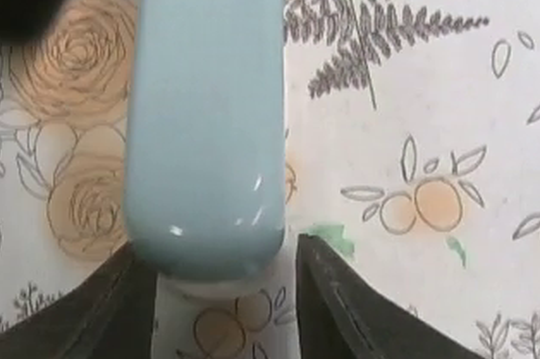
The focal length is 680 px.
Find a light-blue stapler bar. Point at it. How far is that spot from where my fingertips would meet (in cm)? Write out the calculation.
Where the fingertips would meet: pixel (224, 250), depth ~ 14.9 cm
Light-blue stapler bar: pixel (205, 109), depth ~ 11.9 cm
Ahead = object depth - fingertip depth = 11.9 - 14.9 = -3.0 cm
Right of the fingertips ~ -0.3 cm
Down from the fingertips ~ -2.9 cm
Distance = sqrt(ahead**2 + right**2 + down**2) = sqrt((-3.0)**2 + (-0.3)**2 + (-2.9)**2) = 4.2 cm
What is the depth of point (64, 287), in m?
0.163
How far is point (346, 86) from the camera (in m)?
0.170
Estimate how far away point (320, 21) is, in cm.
17.4
